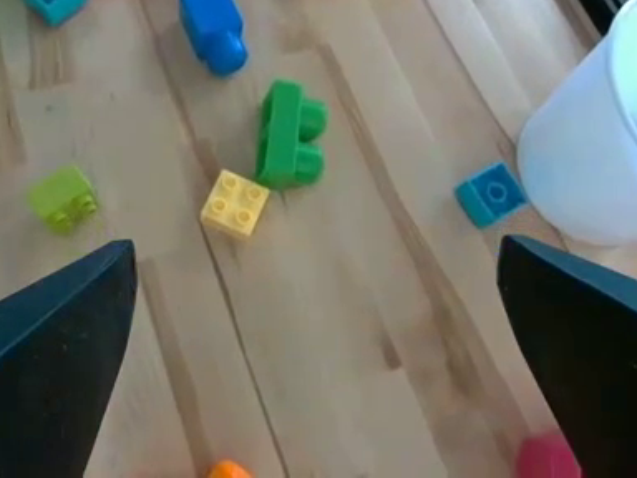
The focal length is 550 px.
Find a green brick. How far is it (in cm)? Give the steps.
Pixel: (294, 115)
Opposite edges: (288, 186), (297, 85)
Span in the image = sqrt((297 - 288)**2 + (186 - 85)**2) = 101 px
Real span ~ 6.4 cm
Distance = focal length * real span / span in the image = 550 * 6.4 / 101 = 34.9 cm
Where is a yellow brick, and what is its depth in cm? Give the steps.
Pixel: (236, 203)
Opposite edges: (223, 229), (246, 179)
Span in the image = sqrt((246 - 223)**2 + (229 - 179)**2) = 55 px
Real span ~ 3.3 cm
Distance = focal length * real span / span in the image = 550 * 3.3 / 55 = 33.0 cm
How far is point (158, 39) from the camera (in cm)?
37.8
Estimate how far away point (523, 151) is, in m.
0.382
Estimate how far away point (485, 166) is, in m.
0.384
